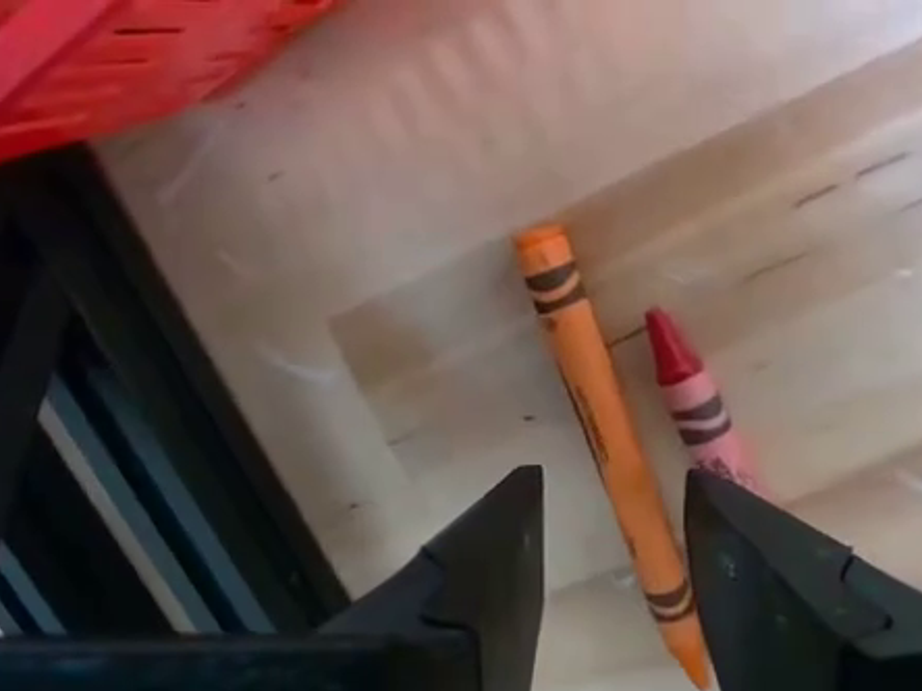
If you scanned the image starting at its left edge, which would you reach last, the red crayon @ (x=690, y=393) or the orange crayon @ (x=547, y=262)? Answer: the red crayon
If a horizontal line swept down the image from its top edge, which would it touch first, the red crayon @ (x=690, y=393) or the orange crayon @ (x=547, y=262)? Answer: the orange crayon
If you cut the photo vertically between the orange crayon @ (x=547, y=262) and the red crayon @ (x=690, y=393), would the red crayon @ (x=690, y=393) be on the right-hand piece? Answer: yes
